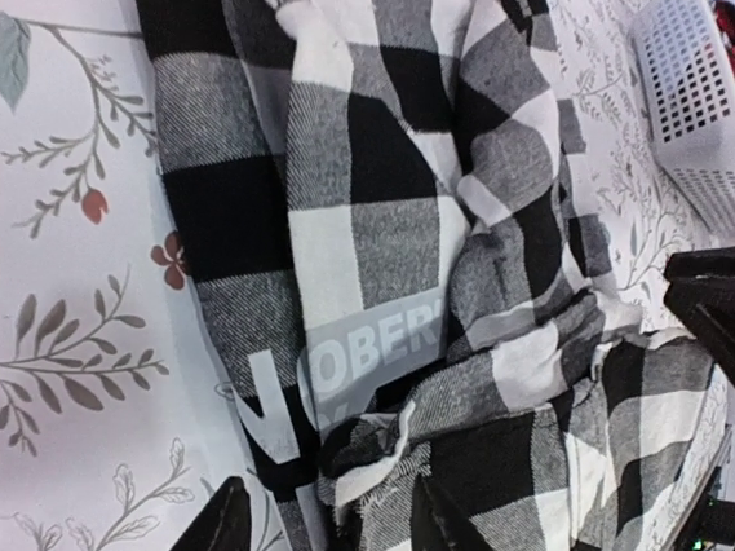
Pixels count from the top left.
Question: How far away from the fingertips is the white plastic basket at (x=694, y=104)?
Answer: My estimate: 423 mm.

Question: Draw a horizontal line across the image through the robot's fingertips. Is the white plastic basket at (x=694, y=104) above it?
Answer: Yes.

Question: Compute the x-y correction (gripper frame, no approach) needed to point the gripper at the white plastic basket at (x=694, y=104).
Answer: It's 322 mm right and 102 mm up in the gripper's frame.

